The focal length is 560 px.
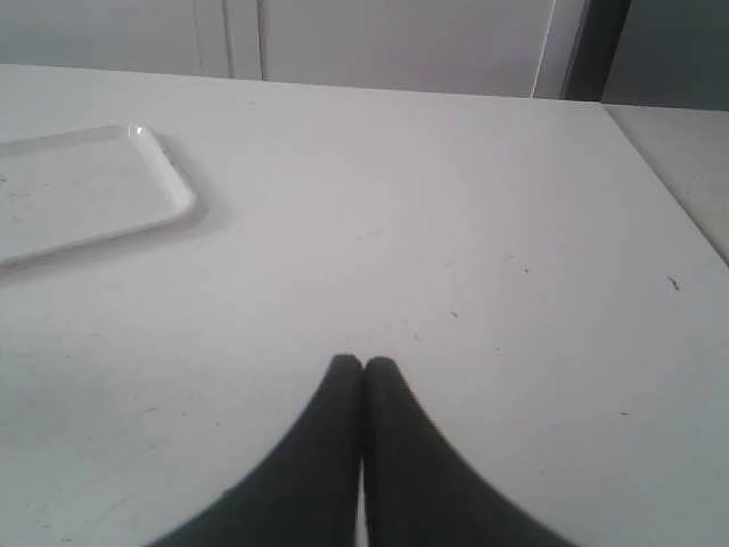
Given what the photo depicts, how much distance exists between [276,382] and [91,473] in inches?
3.89

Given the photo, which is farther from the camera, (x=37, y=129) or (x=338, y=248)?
(x=37, y=129)

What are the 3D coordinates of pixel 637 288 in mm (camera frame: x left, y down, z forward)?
(-196, 28, 404)

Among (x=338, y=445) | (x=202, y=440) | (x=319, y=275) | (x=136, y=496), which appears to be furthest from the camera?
(x=319, y=275)

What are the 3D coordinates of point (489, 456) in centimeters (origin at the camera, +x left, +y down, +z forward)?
(-6.4, 10.5, 28.8)

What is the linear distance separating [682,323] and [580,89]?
2.369 feet

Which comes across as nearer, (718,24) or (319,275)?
(319,275)

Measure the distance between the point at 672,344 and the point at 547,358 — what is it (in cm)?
8.6

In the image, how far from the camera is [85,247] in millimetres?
409

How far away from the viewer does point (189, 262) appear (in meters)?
0.401

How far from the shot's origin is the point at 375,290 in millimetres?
387

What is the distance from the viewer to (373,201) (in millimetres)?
482

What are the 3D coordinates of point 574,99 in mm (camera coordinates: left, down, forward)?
(-377, -266, 1005)

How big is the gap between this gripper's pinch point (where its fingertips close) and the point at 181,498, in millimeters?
183

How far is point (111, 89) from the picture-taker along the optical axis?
2.124 ft

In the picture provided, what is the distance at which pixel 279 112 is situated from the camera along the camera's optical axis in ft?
2.049

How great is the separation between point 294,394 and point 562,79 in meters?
0.879

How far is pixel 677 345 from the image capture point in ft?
1.183

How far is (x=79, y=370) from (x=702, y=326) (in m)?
0.389

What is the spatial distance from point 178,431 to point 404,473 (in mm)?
246

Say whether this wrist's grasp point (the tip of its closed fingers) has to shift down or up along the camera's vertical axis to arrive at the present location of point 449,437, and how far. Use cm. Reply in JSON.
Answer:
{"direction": "down", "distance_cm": 6.7}

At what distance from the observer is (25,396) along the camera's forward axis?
30.2 centimetres

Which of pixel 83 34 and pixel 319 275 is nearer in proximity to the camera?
pixel 319 275

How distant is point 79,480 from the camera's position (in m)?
0.266

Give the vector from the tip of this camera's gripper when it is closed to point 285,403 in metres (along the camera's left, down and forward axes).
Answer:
(0.042, 0.052, 0.186)

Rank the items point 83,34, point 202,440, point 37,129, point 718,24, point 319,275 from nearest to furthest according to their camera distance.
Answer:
point 202,440
point 319,275
point 37,129
point 718,24
point 83,34

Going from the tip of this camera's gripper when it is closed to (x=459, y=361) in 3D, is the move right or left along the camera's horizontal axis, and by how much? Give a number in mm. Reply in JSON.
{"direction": "right", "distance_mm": 59}
